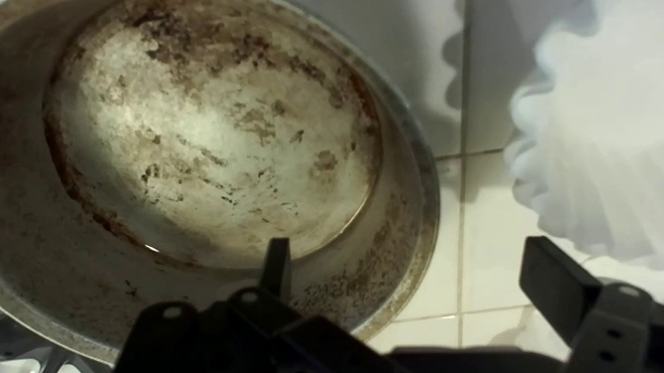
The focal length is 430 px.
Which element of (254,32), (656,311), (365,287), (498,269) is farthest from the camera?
(498,269)

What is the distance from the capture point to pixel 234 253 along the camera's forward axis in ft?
0.733

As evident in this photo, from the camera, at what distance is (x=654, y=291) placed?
0.778 feet

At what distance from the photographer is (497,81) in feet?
0.570

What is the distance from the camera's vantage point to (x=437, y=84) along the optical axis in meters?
0.174

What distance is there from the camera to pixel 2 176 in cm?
15.9

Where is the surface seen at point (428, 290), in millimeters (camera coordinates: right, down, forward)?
(55, 59, 245)

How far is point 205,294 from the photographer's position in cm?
21.6

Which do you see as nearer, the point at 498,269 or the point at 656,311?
the point at 656,311

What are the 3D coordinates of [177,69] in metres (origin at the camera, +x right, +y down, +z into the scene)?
(-0.059, -0.045, 0.167)

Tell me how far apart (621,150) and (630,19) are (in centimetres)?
5.6

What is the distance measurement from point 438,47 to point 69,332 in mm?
183

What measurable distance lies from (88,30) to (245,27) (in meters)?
0.057

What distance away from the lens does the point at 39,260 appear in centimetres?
17.2

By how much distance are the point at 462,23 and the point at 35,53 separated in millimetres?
149

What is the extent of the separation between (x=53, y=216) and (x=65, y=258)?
1.9cm

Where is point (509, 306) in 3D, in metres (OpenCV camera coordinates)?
(0.104, 0.071, 0.254)

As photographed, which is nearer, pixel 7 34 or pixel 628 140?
pixel 7 34

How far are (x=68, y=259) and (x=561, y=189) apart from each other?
0.217m

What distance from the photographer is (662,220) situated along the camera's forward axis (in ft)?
0.619

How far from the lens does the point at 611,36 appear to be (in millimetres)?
163

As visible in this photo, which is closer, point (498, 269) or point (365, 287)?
point (365, 287)

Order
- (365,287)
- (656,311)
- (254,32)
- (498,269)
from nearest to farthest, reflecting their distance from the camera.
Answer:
1. (656,311)
2. (254,32)
3. (365,287)
4. (498,269)
